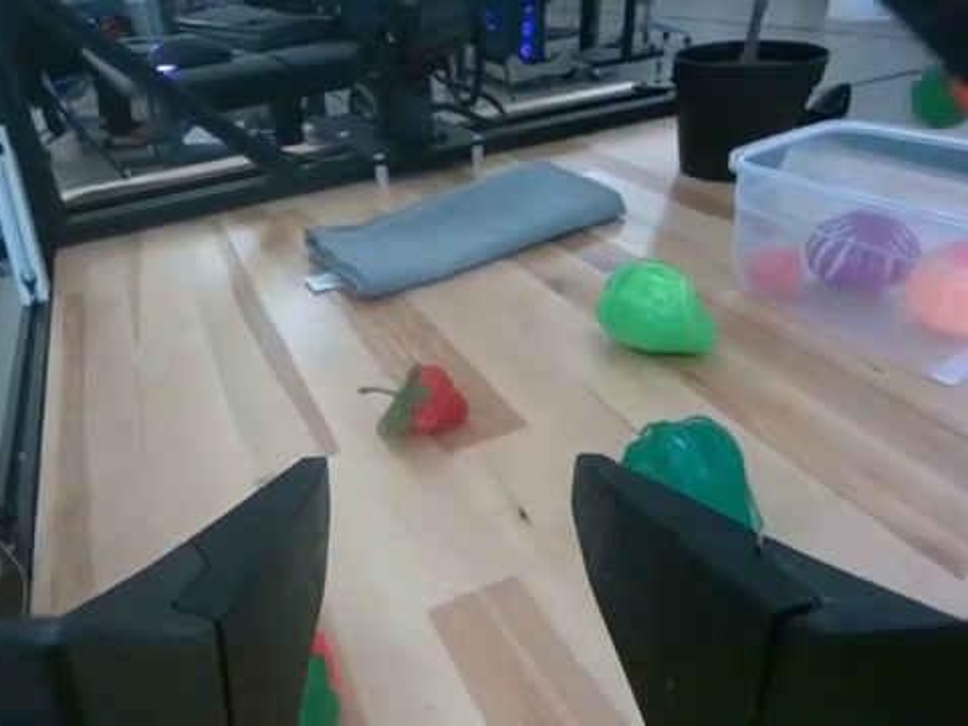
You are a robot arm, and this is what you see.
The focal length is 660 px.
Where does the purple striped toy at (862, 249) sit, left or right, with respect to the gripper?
Right
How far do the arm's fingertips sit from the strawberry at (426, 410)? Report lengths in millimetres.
203 mm
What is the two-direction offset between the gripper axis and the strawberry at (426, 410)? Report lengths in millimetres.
5 mm right, then 73 mm down
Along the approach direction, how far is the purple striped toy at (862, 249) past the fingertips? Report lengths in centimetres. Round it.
23 cm
